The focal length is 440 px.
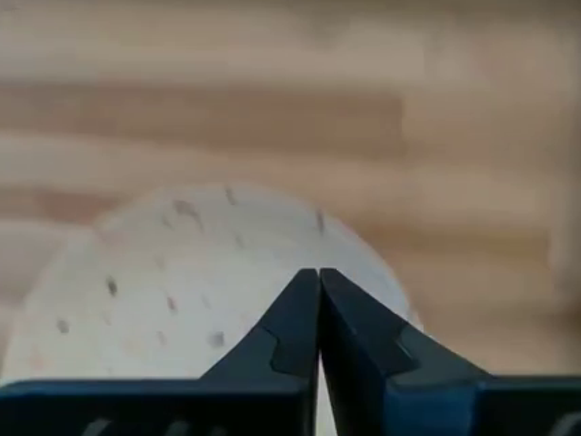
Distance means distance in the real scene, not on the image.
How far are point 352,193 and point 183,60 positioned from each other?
0.11 meters

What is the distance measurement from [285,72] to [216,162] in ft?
0.19

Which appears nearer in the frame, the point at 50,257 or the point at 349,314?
the point at 349,314

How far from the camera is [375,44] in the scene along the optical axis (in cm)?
22.2

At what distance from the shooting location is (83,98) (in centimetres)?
22.1

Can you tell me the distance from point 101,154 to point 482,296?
201mm

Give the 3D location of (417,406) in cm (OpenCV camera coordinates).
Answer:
(1.4, 2.1, 4.9)

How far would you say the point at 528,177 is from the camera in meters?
0.22

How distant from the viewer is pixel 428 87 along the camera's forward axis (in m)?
0.22

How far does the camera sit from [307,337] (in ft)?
0.23

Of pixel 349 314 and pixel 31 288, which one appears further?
pixel 31 288

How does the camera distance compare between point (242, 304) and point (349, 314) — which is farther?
point (242, 304)

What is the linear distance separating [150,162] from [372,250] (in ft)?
0.39

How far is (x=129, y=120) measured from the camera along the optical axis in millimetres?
220

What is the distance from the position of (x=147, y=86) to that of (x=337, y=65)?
0.318 feet

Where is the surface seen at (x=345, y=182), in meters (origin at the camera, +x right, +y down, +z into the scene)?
(0.027, -0.017, 0.218)

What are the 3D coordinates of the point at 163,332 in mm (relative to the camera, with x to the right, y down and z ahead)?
(-62, 56, 213)

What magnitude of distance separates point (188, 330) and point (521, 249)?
0.17 m

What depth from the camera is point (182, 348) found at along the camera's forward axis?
0.21 metres

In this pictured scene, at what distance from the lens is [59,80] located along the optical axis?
0.22 meters

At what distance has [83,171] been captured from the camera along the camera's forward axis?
0.22m
